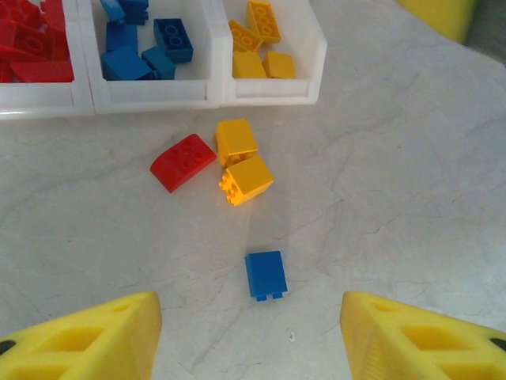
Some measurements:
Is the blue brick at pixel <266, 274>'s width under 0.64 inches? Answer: nope
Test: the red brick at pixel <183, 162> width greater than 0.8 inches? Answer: yep
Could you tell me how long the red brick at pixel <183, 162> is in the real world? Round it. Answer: I'd guess 2 inches.
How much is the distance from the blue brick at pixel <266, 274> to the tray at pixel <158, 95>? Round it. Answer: Straight line: 8 inches.
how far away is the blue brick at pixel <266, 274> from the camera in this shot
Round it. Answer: Close to 11 inches.
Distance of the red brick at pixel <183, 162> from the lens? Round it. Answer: Estimated at 12 inches.
